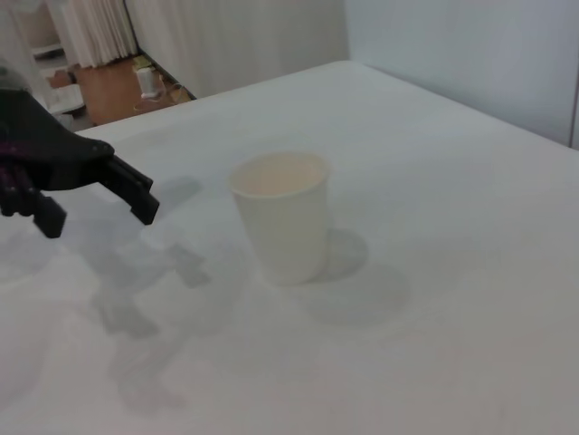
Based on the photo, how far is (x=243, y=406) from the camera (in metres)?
0.320

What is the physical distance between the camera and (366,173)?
54.1 centimetres

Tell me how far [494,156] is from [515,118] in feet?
0.271

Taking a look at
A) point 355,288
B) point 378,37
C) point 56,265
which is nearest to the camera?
point 355,288

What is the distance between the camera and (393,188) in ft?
1.671

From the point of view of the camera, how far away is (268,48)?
148.3 cm

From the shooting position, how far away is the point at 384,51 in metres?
0.740

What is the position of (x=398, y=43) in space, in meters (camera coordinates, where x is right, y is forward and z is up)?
(0.132, 0.709, 0.225)

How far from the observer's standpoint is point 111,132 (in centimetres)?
72.8

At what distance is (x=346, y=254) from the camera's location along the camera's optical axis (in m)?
0.435

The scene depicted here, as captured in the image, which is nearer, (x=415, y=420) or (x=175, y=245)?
(x=415, y=420)

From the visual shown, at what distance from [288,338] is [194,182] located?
0.264 meters

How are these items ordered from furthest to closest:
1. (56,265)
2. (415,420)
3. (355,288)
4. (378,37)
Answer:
(378,37) → (56,265) → (355,288) → (415,420)

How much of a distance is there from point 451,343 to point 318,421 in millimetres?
99

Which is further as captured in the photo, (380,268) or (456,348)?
(380,268)

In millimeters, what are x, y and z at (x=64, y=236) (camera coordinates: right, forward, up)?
(-215, 515, -17)

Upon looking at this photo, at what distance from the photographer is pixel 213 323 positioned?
385 mm

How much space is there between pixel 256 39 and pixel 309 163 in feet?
3.982

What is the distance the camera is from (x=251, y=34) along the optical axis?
5.105 ft

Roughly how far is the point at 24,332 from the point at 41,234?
0.145 metres

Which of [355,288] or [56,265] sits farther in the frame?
[56,265]

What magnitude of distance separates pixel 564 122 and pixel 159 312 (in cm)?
41.5

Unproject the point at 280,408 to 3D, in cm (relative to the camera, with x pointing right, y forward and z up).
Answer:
(-0.8, 31.5, -10.8)
